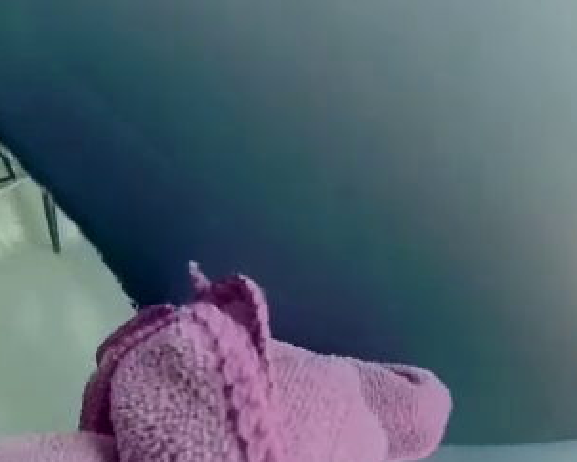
point 6,283 distance from viewpoint - 72.0 centimeters
front-most of point 42,329, point 52,394 - point 52,394
point 79,252 depth value - 93.4 centimeters
line length point 6,283 to point 79,252 - 31.1 centimeters
depth to point 20,237 - 101.0 centimeters
camera-to-point 56,294 distance - 71.3 centimeters
